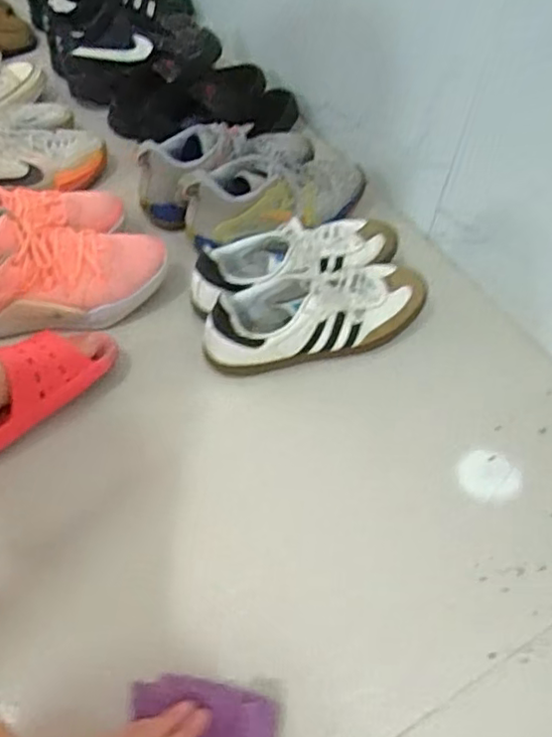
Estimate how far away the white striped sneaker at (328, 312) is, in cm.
79.3
